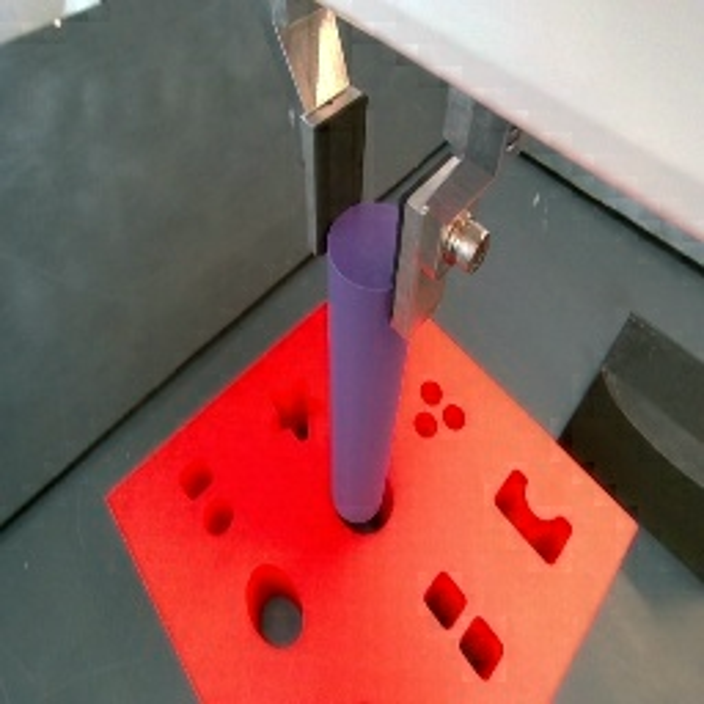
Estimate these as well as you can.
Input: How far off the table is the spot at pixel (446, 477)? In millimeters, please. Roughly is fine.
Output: 49 mm
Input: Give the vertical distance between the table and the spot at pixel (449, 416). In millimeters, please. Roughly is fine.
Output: 42 mm
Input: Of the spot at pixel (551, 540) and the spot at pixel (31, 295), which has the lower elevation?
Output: The spot at pixel (551, 540)
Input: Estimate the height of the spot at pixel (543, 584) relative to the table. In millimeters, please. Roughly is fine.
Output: 50 mm
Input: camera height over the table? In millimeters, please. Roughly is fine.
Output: 295 mm
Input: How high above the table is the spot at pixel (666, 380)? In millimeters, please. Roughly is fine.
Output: 20 mm
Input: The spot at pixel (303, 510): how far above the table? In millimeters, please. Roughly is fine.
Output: 49 mm
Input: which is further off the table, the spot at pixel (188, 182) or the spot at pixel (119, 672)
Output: The spot at pixel (188, 182)
